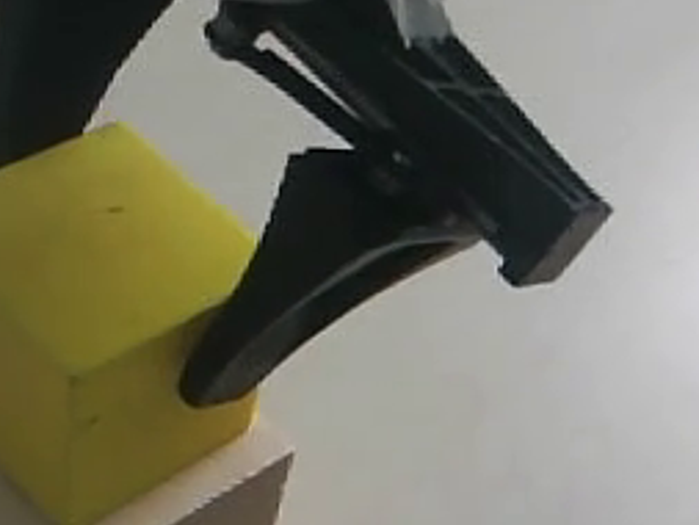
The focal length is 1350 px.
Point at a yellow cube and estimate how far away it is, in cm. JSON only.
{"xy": [70, 272], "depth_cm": 29.4}
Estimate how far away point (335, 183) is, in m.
0.275
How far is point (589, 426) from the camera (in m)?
0.493
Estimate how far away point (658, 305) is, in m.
0.542
